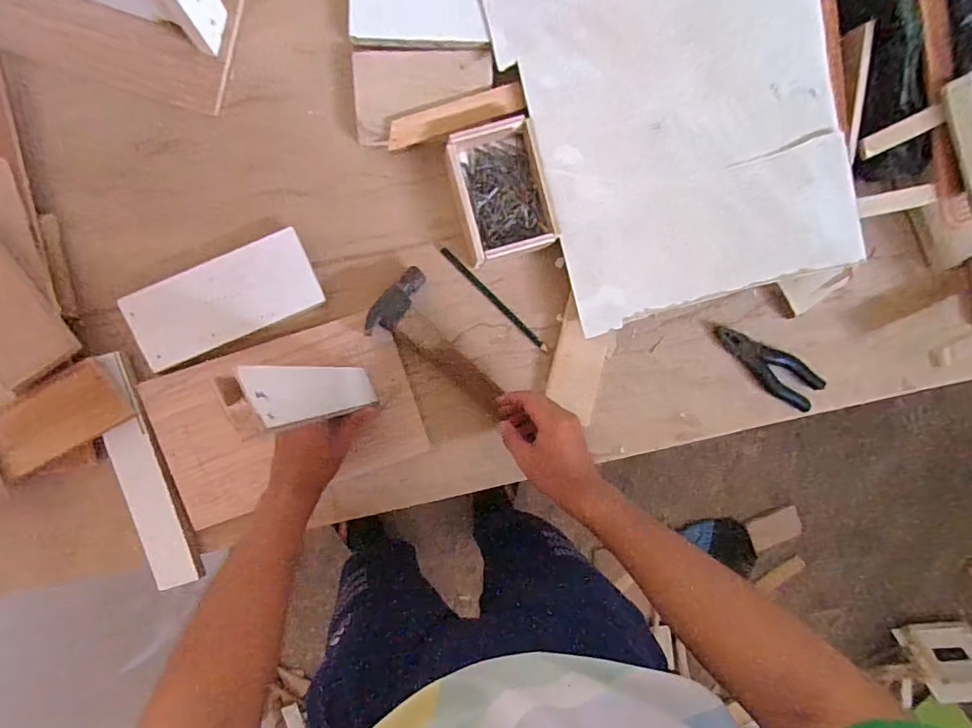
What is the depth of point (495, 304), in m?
0.594
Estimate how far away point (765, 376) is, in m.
0.615
